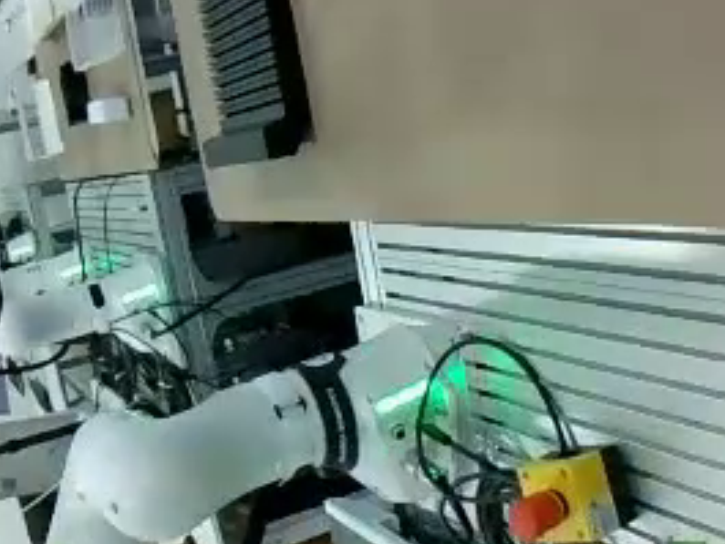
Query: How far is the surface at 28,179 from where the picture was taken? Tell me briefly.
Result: Maybe 389.2 centimetres.
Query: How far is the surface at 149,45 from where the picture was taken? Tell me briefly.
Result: Maybe 194.2 centimetres.
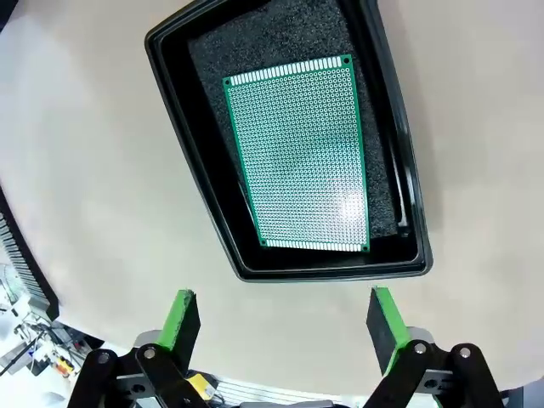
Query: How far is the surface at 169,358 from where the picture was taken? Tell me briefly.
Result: Maybe 8.7 centimetres.
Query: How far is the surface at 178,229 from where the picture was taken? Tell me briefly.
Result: Maybe 27.7 centimetres.
